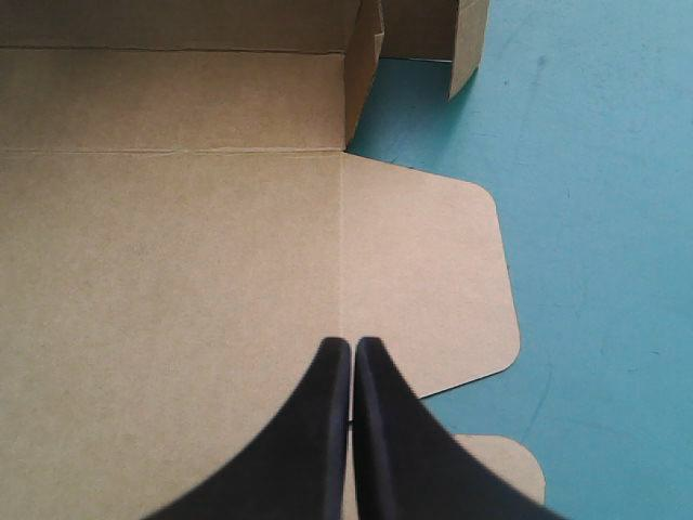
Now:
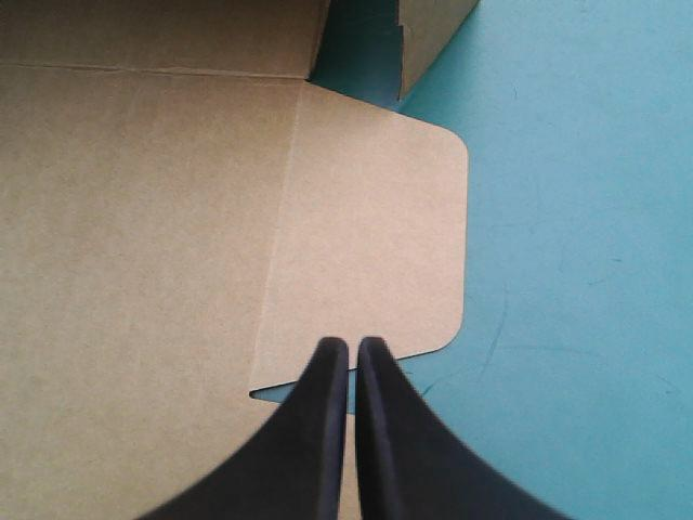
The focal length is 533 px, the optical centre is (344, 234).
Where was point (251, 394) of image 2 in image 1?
hidden
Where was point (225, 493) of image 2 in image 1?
on the gripper
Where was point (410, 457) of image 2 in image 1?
on the gripper
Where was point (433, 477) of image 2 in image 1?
on the gripper
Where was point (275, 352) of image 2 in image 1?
hidden
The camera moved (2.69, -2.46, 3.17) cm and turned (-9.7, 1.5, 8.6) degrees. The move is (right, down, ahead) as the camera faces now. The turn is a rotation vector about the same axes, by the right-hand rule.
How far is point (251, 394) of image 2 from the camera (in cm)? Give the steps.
Match in image 1: hidden, so can't triangulate
Depth by eye ≈ 25.4 cm
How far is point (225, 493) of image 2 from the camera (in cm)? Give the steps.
Match in image 1: it moves with the camera, so can't triangulate
Depth by eye ≈ 6.4 cm
